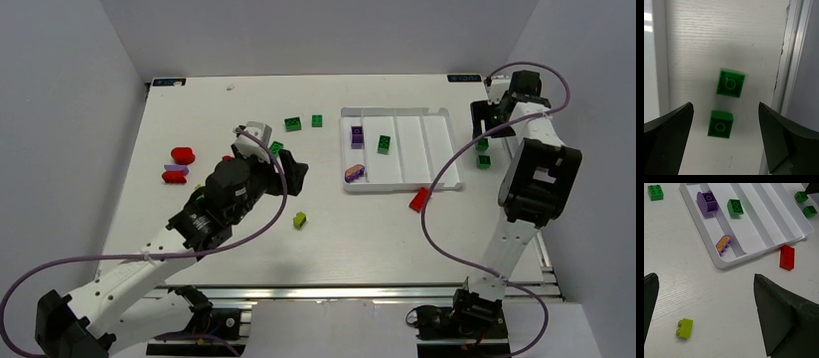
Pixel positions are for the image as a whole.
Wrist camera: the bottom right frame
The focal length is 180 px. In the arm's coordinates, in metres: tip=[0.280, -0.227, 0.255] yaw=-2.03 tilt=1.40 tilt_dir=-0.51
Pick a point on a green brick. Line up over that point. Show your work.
Green brick: at (735, 206)
Going straight down, the gripper lands at: (670, 323)
Gap right in the image ≈ 0.136 m
Gap up in the image ≈ 0.308 m
Image right, in the arm's axes = (cos(yaw), sin(yaw)) = (cos(-2.03), sin(-2.03)) = (-0.443, -0.896)
Image up, in the arm's axes = (-sin(yaw), cos(yaw)) = (0.896, -0.443)
Move = gap right * image right + gap up * image up = 0.136 * (-0.443, -0.896) + 0.308 * (0.896, -0.443) = (0.216, -0.258) m
New position = tip + move = (0.280, -0.227) + (0.216, -0.258) = (0.496, -0.485) m
Distance to move = sqrt(0.216^2 + (-0.258)^2) = 0.336 m
Lined up already (within 0.02 m)? 0.336 >= 0.02, so no
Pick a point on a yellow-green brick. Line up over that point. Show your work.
Yellow-green brick: at (685, 328)
Going straight down, the gripper lands at: (670, 323)
Gap right in the image ≈ 0.025 m
Gap up in the image ≈ -0.011 m
Image right, in the arm's axes = (cos(yaw), sin(yaw)) = (cos(-2.03), sin(-2.03)) = (-0.443, -0.896)
Image up, in the arm's axes = (-sin(yaw), cos(yaw)) = (0.896, -0.443)
Move = gap right * image right + gap up * image up = 0.025 * (-0.443, -0.896) + (-0.011) * (0.896, -0.443) = (-0.021, -0.018) m
New position = tip + move = (0.280, -0.227) + (-0.021, -0.018) = (0.259, -0.245) m
Distance to move = sqrt((-0.021)^2 + (-0.018)^2) = 0.028 m
Lined up already (within 0.02 m)? 0.028 >= 0.02, so no
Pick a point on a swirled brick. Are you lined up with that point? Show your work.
Swirled brick: at (723, 243)
Going straight down, the gripper lands at: (670, 323)
Gap right in the image ≈ 0.098 m
Gap up in the image ≈ 0.178 m
Image right, in the arm's axes = (cos(yaw), sin(yaw)) = (cos(-2.03), sin(-2.03)) = (-0.443, -0.896)
Image up, in the arm's axes = (-sin(yaw), cos(yaw)) = (0.896, -0.443)
Move = gap right * image right + gap up * image up = 0.098 * (-0.443, -0.896) + 0.178 * (0.896, -0.443) = (0.116, -0.167) m
New position = tip + move = (0.280, -0.227) + (0.116, -0.167) = (0.396, -0.394) m
Distance to move = sqrt(0.116^2 + (-0.167)^2) = 0.203 m
Lined up (within 0.02 m)? 0.203 >= 0.02, so no
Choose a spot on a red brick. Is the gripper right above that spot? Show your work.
Red brick: at (787, 257)
Going straight down, the gripper lands at: (670, 323)
Gap right in the image ≈ 0.284 m
Gap up in the image ≈ 0.179 m
Image right, in the arm's axes = (cos(yaw), sin(yaw)) = (cos(-2.03), sin(-2.03)) = (-0.443, -0.896)
Image up, in the arm's axes = (-sin(yaw), cos(yaw)) = (0.896, -0.443)
Move = gap right * image right + gap up * image up = 0.284 * (-0.443, -0.896) + 0.179 * (0.896, -0.443) = (0.035, -0.334) m
New position = tip + move = (0.280, -0.227) + (0.035, -0.334) = (0.315, -0.561) m
Distance to move = sqrt(0.035^2 + (-0.334)^2) = 0.336 m
Lined up (within 0.02 m)? 0.336 >= 0.02, so no
